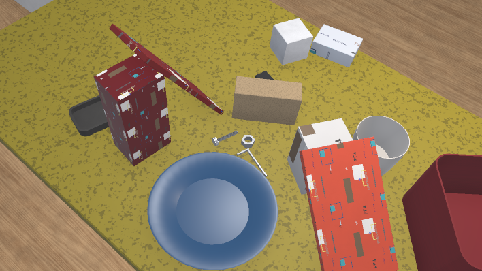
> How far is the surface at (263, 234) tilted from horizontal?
16 degrees
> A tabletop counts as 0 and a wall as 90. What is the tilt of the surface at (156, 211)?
16 degrees
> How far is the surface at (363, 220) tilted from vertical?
58 degrees
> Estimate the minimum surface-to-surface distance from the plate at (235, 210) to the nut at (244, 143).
3.2 centimetres
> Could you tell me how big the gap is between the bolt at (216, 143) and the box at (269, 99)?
3.0 centimetres
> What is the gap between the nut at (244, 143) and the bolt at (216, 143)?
1.2 centimetres
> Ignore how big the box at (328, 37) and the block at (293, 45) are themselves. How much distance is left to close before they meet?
1.3 centimetres
